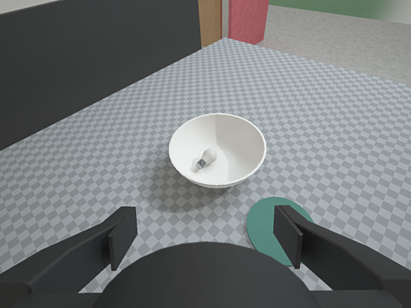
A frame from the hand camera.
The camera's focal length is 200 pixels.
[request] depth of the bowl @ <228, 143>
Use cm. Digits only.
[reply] 37.3
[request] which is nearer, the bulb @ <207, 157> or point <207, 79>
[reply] bulb @ <207, 157>
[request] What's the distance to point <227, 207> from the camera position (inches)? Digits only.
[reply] 11.7
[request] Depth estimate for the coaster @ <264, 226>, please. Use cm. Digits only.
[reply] 27.2
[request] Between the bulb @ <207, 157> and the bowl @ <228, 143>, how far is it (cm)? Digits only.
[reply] 6.5
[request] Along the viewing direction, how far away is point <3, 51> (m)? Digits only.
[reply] 0.441
